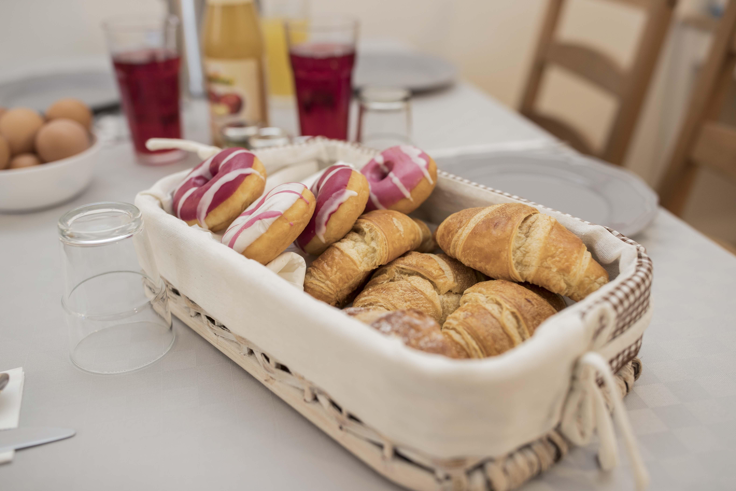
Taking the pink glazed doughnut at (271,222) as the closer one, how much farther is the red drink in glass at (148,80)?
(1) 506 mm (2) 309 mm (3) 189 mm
2
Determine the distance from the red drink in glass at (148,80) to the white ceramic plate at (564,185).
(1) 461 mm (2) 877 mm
1
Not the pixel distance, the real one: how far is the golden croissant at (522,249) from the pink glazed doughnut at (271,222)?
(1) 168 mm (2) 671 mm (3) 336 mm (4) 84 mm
1
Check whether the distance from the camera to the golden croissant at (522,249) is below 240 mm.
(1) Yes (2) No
2
